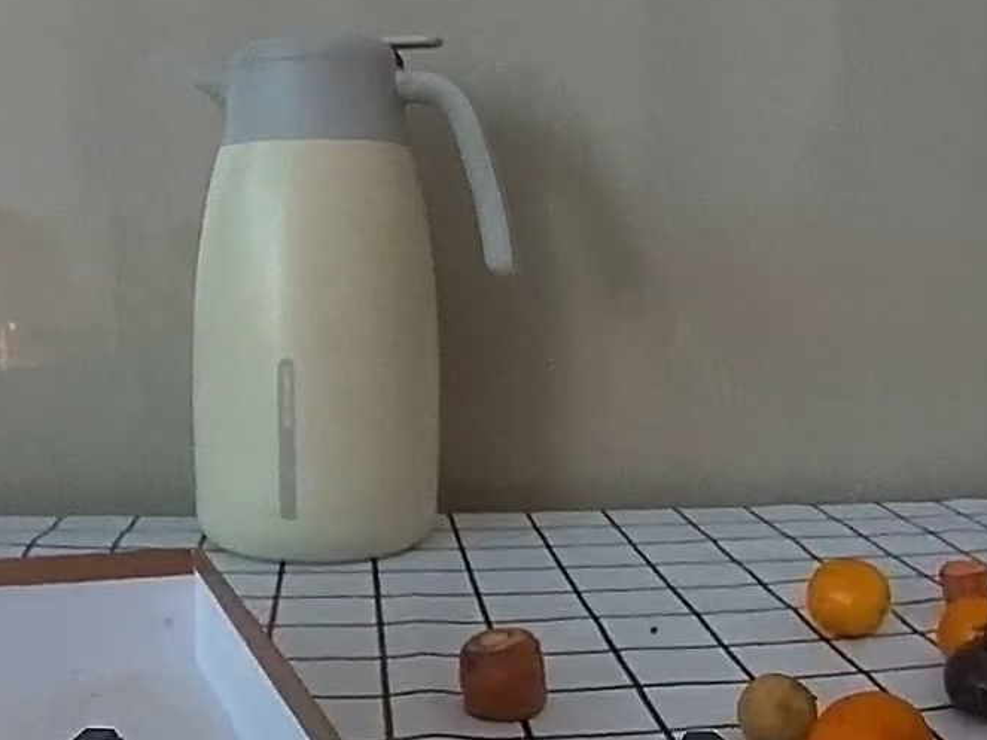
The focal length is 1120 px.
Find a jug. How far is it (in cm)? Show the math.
Pixel: (313, 276)
Edge pixels: (339, 559), (366, 38)
Span in pixels = √((366 - 339)² + (559 - 38)²) = 522 px
Physical span ≈ 26.8 cm
Distance from the camera = focal length × physical span / span in pixels = 1120 × 26.8 / 522 = 57.5 cm
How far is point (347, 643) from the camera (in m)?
0.458
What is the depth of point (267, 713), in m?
0.311
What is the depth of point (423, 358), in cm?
58.3
